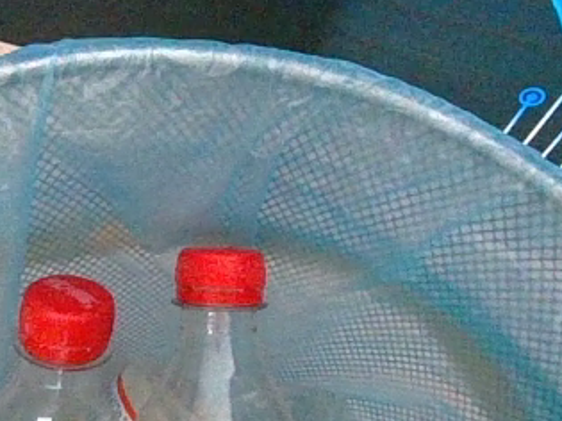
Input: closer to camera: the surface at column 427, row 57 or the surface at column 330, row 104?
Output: surface at column 330, row 104
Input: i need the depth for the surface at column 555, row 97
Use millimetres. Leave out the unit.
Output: 505
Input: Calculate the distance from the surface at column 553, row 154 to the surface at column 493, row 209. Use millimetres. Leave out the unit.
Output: 379
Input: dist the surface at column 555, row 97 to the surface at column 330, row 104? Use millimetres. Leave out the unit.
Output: 357
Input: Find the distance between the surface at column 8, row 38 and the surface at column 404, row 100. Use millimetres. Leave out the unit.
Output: 439
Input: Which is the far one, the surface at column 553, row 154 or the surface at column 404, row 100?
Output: surface at column 553, row 154
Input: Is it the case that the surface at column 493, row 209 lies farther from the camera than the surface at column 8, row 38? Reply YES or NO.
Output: NO
